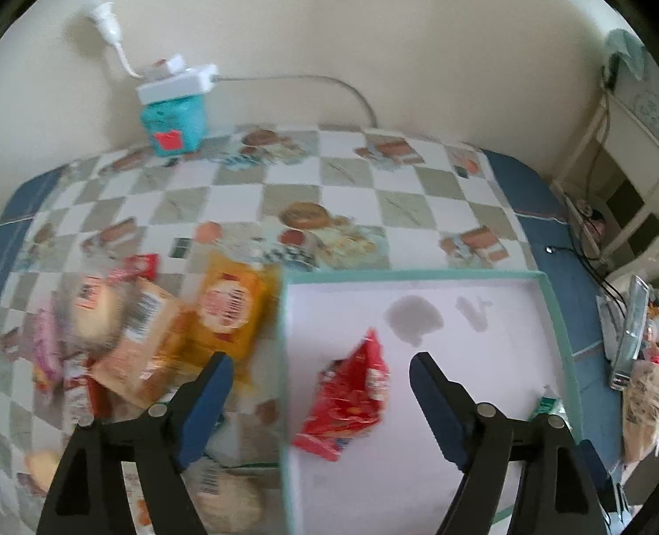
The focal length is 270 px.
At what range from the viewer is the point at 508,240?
0.967ft

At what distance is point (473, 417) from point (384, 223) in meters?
0.238

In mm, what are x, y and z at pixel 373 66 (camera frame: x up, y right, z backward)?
(292, 66, -309)

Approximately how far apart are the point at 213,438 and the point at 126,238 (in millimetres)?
237

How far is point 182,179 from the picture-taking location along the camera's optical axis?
30.1cm

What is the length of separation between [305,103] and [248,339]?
35.0cm

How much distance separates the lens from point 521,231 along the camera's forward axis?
30.9 centimetres

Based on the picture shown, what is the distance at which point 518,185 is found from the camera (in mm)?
374

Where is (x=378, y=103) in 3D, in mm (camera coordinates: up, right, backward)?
(257, 78, -363)

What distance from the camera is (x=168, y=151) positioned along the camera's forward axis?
0.322 metres

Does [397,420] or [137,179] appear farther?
[137,179]

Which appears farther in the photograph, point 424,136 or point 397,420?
point 424,136

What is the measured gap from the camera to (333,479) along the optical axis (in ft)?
0.498

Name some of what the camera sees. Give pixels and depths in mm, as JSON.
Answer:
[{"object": "orange packet", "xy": [233, 307], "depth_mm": 178}, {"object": "red snack packet", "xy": [349, 399], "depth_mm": 144}]

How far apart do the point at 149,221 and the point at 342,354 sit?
0.257 meters

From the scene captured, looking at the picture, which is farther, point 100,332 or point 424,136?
point 424,136

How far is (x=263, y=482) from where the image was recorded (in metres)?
0.147

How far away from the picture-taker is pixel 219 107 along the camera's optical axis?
0.341m
